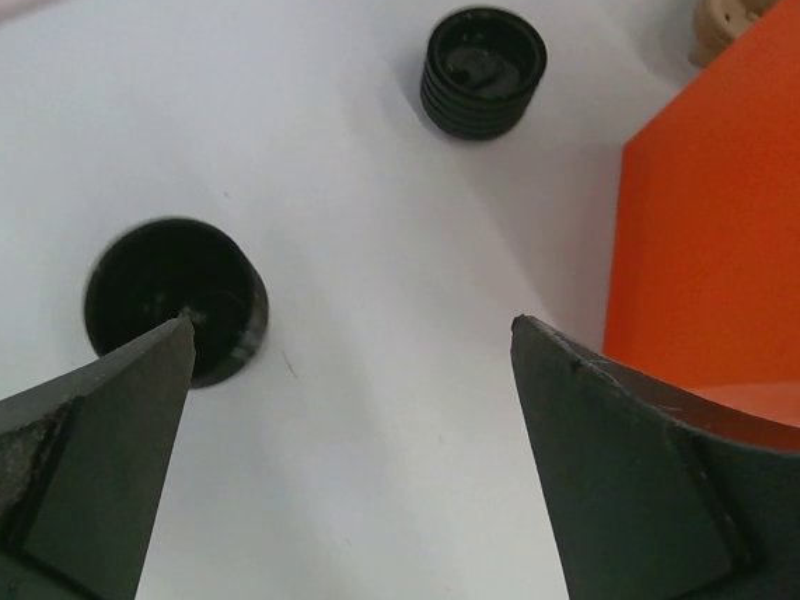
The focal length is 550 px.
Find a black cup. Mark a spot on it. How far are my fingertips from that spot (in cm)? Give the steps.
Where the fingertips would meet: at (349, 333), depth ~ 14.9 cm
Black cup: at (486, 56), depth ~ 42.9 cm
Forward = object depth - fingertip depth = 42.9 - 14.9 = 28.0 cm
Right of the fingertips ~ 10.4 cm
Down from the fingertips ~ -18.4 cm
Total distance = sqrt(forward**2 + right**2 + down**2) = sqrt(28.0**2 + 10.4**2 + (-18.4)**2) = 35.1 cm
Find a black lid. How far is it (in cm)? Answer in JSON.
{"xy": [166, 269], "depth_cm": 35.1}
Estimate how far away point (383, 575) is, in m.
0.372
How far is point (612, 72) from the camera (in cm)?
47.8
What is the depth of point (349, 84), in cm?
47.3
